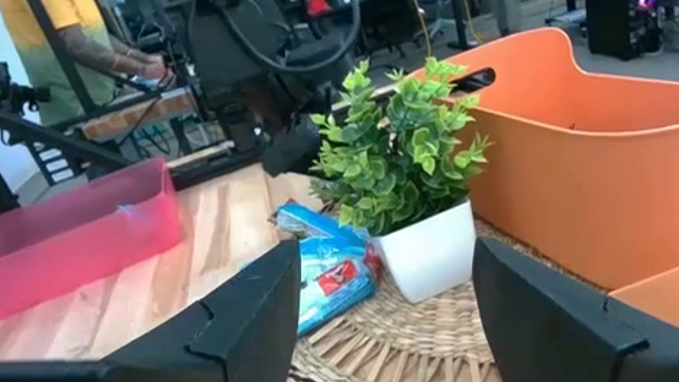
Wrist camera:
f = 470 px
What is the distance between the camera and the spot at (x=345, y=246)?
15.6 in

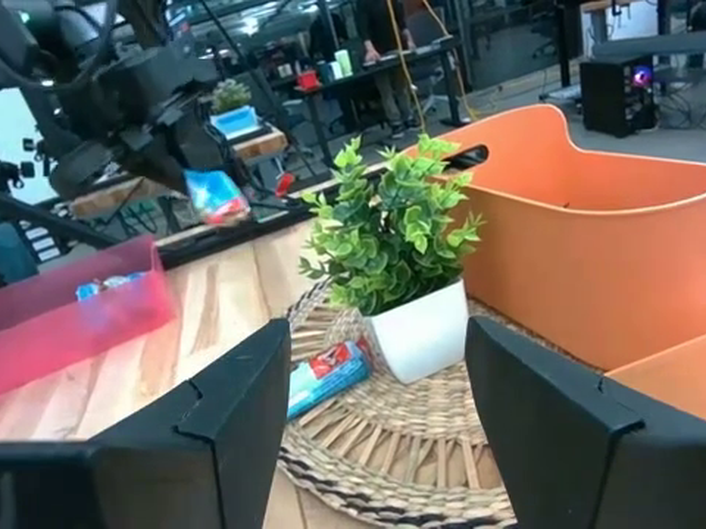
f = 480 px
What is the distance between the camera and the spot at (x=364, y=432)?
12.4 in

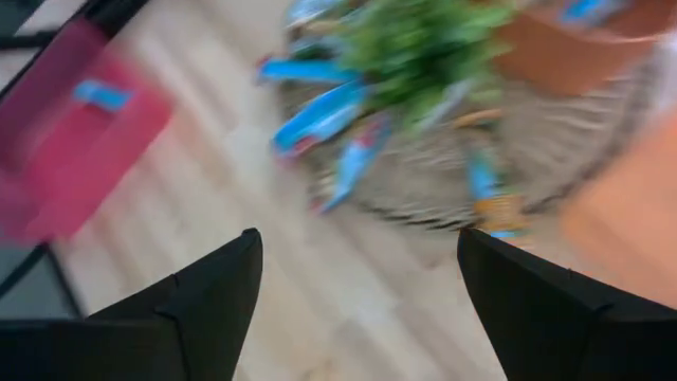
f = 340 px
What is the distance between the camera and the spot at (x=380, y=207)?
14.1 in

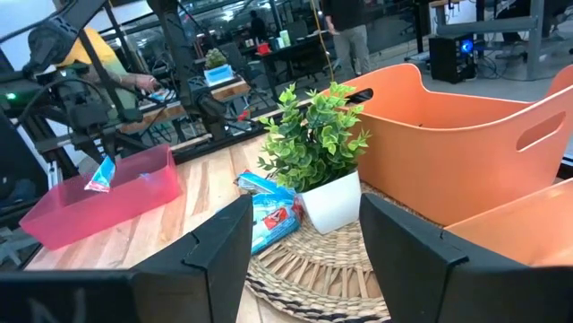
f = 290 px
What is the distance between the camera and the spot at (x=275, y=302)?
10.8 in

